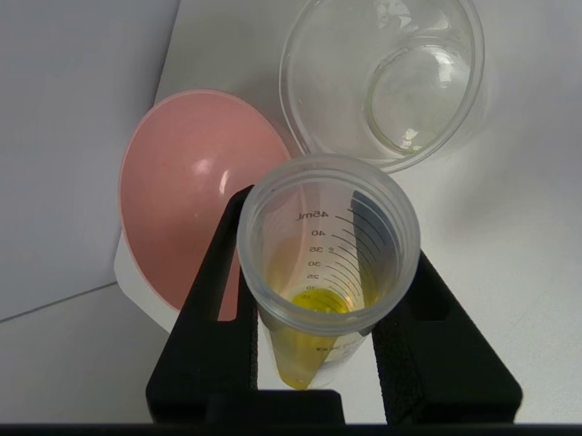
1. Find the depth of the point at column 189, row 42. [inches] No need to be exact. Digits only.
13
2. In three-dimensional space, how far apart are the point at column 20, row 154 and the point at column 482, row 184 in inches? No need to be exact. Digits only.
12
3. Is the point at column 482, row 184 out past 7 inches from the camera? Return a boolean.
True
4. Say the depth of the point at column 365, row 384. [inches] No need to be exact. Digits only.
12
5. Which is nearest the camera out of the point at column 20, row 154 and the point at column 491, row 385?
point at column 491, row 385
